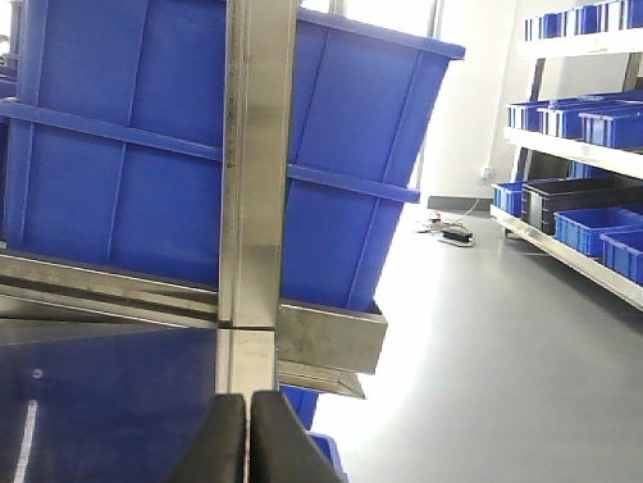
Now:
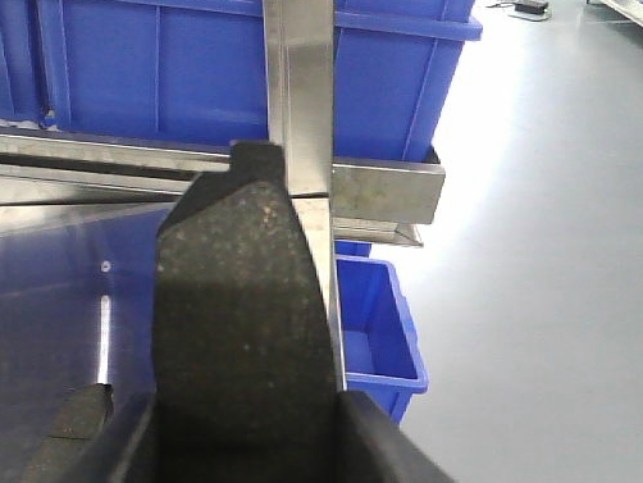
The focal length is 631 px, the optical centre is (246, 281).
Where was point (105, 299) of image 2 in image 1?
[33, 403]
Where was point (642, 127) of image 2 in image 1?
[562, 343]
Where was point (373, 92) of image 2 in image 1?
[320, 243]
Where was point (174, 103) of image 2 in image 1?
[129, 235]
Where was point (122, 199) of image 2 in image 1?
[62, 317]
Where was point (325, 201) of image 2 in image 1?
[271, 334]
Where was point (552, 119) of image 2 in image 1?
[480, 330]
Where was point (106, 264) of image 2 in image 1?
[38, 372]
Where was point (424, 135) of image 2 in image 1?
[366, 289]
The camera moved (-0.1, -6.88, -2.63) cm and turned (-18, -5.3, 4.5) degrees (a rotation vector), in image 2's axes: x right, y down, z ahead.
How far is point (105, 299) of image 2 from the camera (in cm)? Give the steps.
Same point in image 1: (33, 403)
Lens distortion: small
Without the rotation = (33, 403) rotated by (18, 5.3, -4.5) degrees = (101, 216)
Shift in y = 216 - 299 = -83 px
Pixels from centre = 216 - 281 = -65 px
Depth = (focal length * move down - pixels from centre * move ahead) / shift = (631 * (-6.88) - (-65) * (-2.63)) / (-83) = (-4341.28 - 170.95) / (-83) = -4512.23 / (-83) = 54.4 cm
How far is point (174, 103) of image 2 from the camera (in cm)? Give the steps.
Same point in image 1: (129, 235)
Lens distortion: small
Without the rotation = (129, 235) rotated by (18, 5.3, -4.5) degrees = (171, 34)
Shift in y = 34 - 103 = -69 px
Pixels from centre = 34 - 281 = -247 px
Depth = (focal length * move down - pixels from centre * move ahead) / shift = (631 * (-6.88) - (-247) * (-2.63)) / (-69) = (-4341.28 - 649.61) / (-69) = -4990.89 / (-69) = 72.3 cm
